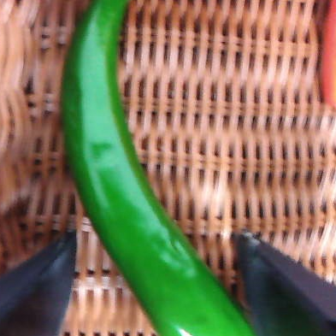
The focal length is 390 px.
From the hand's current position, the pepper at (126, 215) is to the left.
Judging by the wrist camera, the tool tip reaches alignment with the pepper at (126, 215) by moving up.
